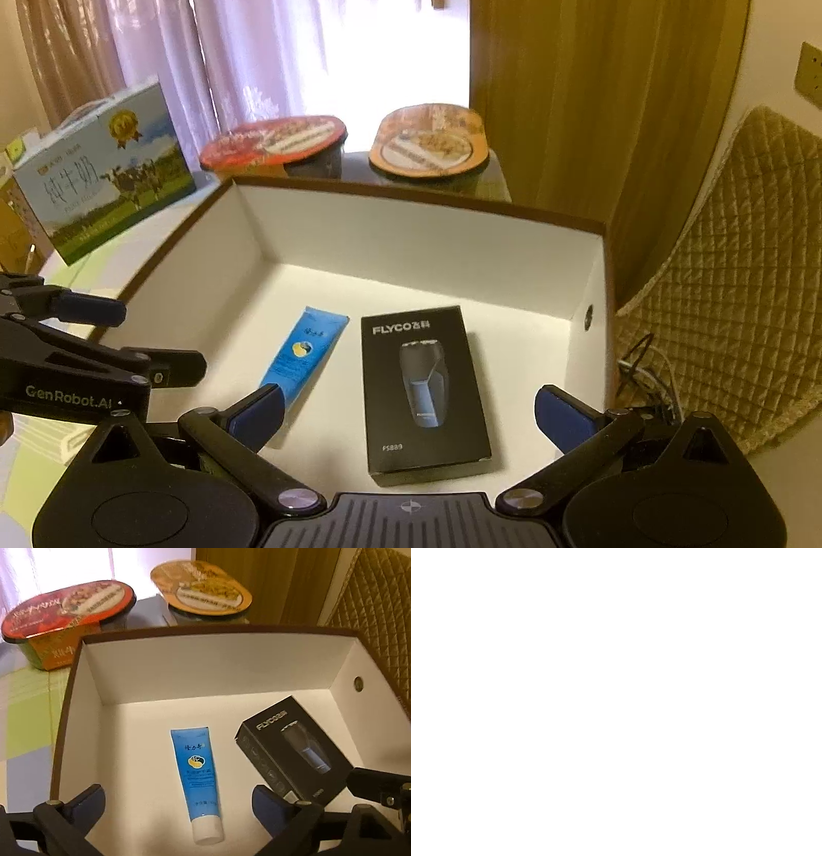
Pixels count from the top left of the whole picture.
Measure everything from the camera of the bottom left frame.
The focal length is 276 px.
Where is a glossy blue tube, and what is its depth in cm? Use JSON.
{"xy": [197, 779], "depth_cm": 28.0}
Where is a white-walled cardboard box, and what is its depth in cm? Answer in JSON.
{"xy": [221, 664], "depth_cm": 31.6}
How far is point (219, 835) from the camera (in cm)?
24.3
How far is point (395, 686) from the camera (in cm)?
23.8
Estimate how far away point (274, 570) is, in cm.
58.9
